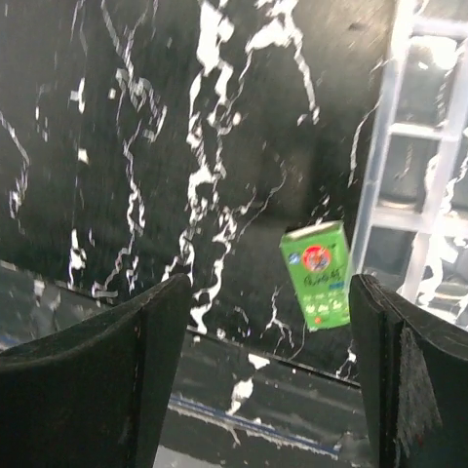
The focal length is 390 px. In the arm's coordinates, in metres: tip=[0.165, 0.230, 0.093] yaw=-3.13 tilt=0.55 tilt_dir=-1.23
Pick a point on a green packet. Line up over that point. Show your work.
Green packet: pixel (314, 251)
Spot straight below the gripper: (299, 219)
Offset right in the image ≈ 0.011 m
Offset up in the image ≈ -0.012 m
Image right, in the arm's axes = (cos(yaw), sin(yaw)) = (cos(-3.13), sin(-3.13)) = (-1.000, -0.012)
Image up, in the arm's axes = (-sin(yaw), cos(yaw)) = (0.012, -1.000)
Move = offset right * image right + offset up * image up = 0.011 * (-1.000, -0.012) + (-0.012) * (0.012, -1.000) = (-0.011, 0.012) m
Target = tip + move = (0.165, 0.230) + (-0.011, 0.012) = (0.154, 0.242) m
Length of the move = sqrt((-0.011)^2 + 0.012^2) = 0.016 m
Lined up before the move (within 0.02 m)? 0.016 < 0.02, so yes
